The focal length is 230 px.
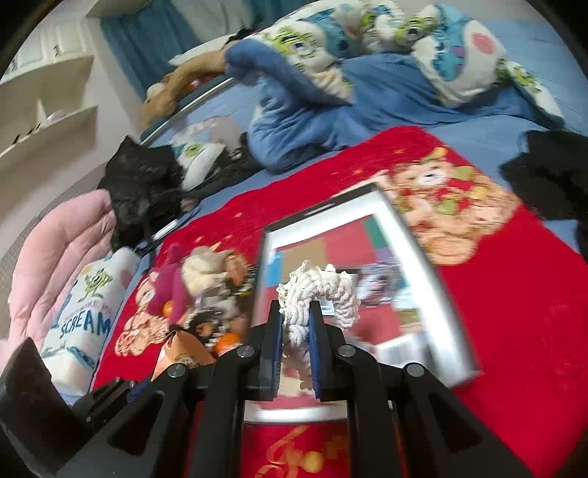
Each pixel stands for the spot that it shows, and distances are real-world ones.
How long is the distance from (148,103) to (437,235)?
1.646m

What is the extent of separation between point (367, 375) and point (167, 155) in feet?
4.457

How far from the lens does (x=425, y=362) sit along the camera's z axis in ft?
0.503

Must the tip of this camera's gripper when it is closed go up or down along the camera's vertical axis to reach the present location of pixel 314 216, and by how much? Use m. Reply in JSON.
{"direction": "up", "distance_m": 0.093}

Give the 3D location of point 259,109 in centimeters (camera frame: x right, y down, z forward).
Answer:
(-13.6, -56.0, 77.1)

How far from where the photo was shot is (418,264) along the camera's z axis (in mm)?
226

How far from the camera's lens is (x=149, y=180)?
0.905 m

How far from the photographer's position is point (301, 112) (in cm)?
67.5

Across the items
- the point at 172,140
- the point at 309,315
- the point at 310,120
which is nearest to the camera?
the point at 309,315

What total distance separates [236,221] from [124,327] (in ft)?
1.361

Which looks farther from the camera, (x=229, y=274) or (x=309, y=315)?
(x=229, y=274)

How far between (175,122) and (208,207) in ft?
2.395

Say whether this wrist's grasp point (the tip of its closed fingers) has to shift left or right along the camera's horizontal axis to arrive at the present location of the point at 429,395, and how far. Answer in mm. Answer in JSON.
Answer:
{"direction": "right", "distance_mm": 42}

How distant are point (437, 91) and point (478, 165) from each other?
0.415 meters

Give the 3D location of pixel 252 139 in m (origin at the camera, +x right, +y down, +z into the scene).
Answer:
(-0.150, -0.405, 0.755)

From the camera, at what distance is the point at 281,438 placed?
161mm

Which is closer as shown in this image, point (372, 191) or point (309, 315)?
point (309, 315)

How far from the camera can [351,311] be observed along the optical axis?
4.98 inches

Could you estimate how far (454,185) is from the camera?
0.295 metres

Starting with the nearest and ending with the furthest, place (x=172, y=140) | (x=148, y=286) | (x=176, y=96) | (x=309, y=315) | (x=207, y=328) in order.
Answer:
(x=309, y=315) → (x=207, y=328) → (x=148, y=286) → (x=176, y=96) → (x=172, y=140)

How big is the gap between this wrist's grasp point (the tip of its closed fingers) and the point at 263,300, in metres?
0.185

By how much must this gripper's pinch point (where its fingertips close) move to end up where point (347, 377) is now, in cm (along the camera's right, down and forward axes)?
(1.8, 0.8, -6.1)

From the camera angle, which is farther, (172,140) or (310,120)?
(172,140)

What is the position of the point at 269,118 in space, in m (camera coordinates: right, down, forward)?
(-0.083, -0.455, 0.693)

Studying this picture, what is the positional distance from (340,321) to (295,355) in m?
0.039

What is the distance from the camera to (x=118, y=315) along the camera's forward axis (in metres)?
0.532

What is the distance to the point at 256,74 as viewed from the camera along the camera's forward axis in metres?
0.623
